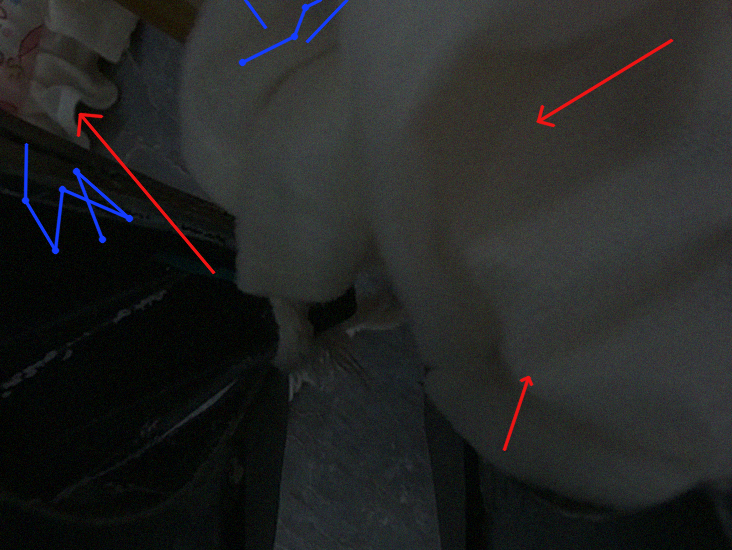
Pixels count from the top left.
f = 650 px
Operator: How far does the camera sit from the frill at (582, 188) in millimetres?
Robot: 59mm.
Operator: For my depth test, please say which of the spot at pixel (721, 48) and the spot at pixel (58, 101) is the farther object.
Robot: The spot at pixel (58, 101).
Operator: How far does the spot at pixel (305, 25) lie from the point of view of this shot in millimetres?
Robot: 87mm.
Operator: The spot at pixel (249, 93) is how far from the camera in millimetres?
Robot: 94mm.
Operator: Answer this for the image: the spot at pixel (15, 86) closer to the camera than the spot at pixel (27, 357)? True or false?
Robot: False.
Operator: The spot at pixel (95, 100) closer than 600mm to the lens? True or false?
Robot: True.
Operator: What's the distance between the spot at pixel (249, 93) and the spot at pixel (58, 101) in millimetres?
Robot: 236mm.
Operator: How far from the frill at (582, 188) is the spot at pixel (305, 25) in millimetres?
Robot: 47mm.
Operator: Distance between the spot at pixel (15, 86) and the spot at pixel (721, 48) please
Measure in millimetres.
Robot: 305mm.
